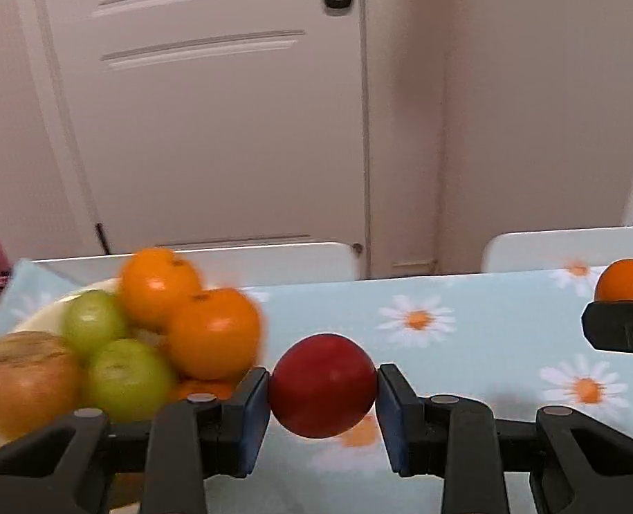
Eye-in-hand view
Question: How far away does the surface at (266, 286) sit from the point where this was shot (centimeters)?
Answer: Estimated at 39.9 centimeters.

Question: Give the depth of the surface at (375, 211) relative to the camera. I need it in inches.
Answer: The depth is 54.1 inches.

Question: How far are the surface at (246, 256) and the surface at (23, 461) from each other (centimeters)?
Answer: They're about 31.1 centimeters apart.

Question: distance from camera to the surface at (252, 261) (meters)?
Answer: The surface at (252, 261) sits about 0.389 meters away.

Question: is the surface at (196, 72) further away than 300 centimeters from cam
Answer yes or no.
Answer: No

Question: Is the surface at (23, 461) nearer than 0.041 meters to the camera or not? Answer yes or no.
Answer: No

